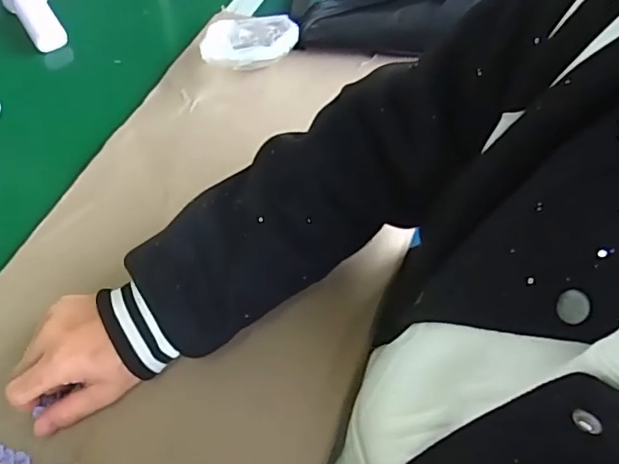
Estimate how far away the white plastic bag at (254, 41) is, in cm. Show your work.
Edges: (200, 41), (297, 42)
Real size ≈ 11.7 cm
Apparent size = √((297 − 200)² + (42 − 41)²) = 97 px
Focal length ≈ 550 px
Distance = focal length × real size / apparent size = 550 × 11.7 / 97 = 66.3 cm
